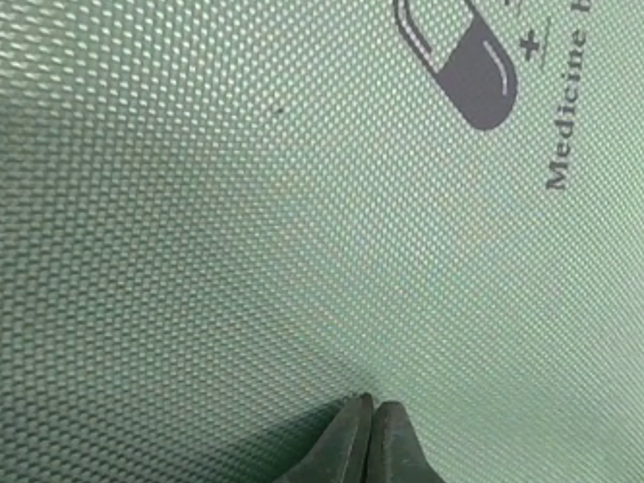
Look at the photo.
Query: Let me check the distance from pixel (240, 107) to pixel (314, 87). Measure in centimetres.
Result: 1.4 cm
Query: If you stretched a string from pixel (233, 169) straight to pixel (579, 427), how long would it be?
a: 24.7 cm b: 52.8 cm c: 112.5 cm d: 11.6 cm
Result: d
Query: Not the pixel distance, the real one: how far is pixel (360, 364) from pixel (410, 2)?
a: 2.7 cm b: 1.7 cm c: 4.2 cm d: 6.5 cm
Result: d
Query: I'd like to know which is nearer the camera: pixel (240, 107) or pixel (579, 427).
a: pixel (579, 427) b: pixel (240, 107)
Result: b
Query: How far does pixel (190, 298) lie from the point of view of this shot?
a: 3.3 cm b: 11.7 cm c: 5.0 cm d: 7.7 cm
Result: b
